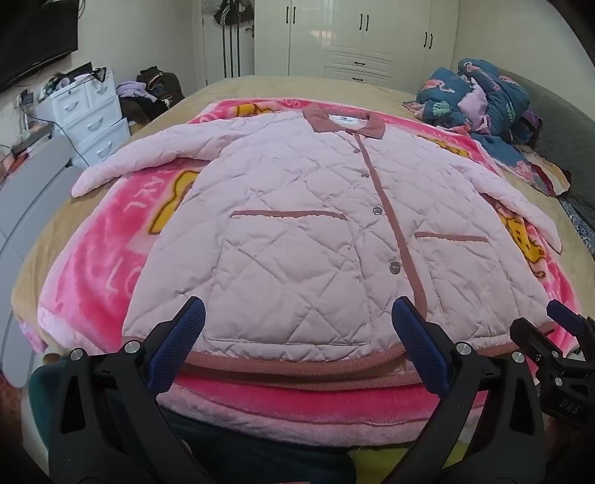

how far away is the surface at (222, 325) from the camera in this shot about 18.3 cm
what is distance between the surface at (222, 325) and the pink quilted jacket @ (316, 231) about 14.2 cm
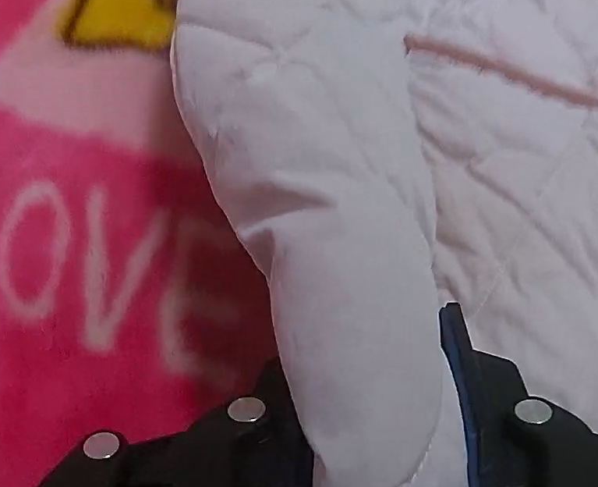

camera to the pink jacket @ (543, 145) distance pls about 16.6 cm
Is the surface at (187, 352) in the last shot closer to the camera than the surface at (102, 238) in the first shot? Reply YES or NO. YES
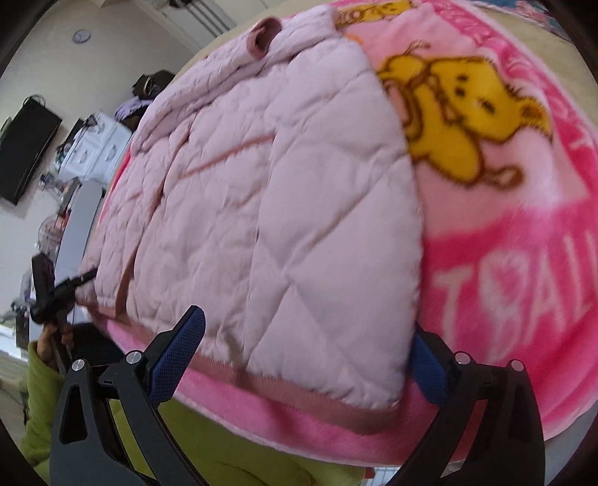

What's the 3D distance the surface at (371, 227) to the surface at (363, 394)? about 7.5 cm
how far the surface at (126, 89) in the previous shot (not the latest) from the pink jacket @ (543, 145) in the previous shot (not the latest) about 16.2 cm
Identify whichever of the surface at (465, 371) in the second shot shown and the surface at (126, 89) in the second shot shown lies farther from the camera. the surface at (126, 89) in the second shot shown
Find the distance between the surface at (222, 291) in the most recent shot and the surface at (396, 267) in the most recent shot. about 10.9 cm
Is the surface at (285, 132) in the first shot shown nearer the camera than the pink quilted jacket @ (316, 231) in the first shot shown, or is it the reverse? the pink quilted jacket @ (316, 231) in the first shot shown
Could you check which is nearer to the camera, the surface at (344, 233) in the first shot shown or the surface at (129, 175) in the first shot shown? the surface at (344, 233) in the first shot shown
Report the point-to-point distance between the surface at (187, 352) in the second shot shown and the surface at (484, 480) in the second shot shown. about 9.5 cm
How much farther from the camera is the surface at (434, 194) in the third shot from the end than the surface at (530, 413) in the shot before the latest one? 28.2 cm
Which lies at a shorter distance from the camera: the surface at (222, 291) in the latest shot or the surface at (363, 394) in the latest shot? the surface at (363, 394) in the latest shot
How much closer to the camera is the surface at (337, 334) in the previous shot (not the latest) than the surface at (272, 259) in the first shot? 14.2 cm
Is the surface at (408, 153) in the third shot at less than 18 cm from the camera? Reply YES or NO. YES
